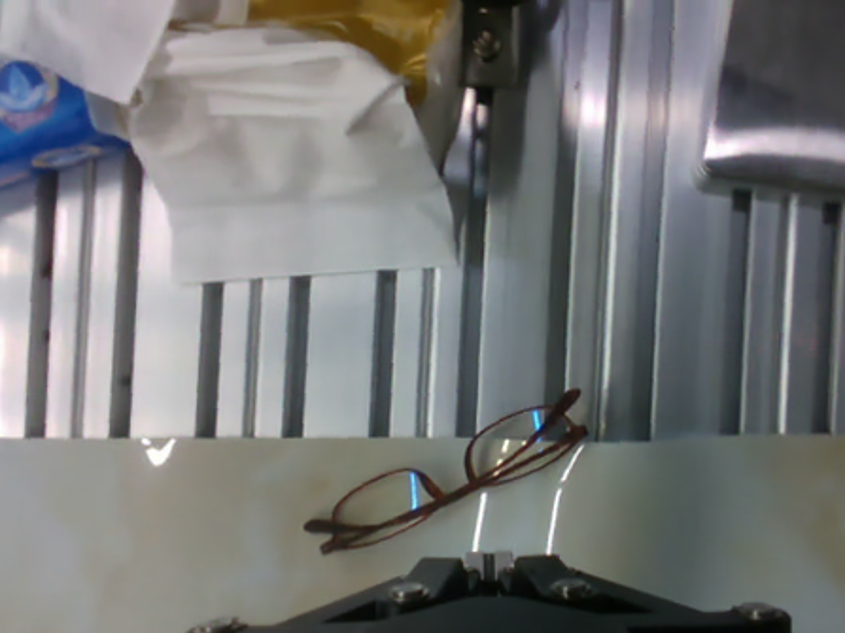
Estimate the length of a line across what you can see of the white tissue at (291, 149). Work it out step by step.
Physical size ≈ 12.3 cm
Edge pixels: (142, 160), (423, 141)
Apparent size = √((423 − 142)² + (160 − 141)²) = 282 px
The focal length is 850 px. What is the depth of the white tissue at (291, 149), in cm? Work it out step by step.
Distance = focal length × physical size ÷ apparent size = 850 × 12.3 ÷ 282 = 37.1 cm
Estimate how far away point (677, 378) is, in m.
0.39
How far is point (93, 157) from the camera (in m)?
0.39
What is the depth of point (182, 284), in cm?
39.1
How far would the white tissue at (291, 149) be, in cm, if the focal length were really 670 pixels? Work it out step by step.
Distance = focal length × physical size ÷ apparent size = 670 × 12.3 ÷ 282 = 29.2 cm
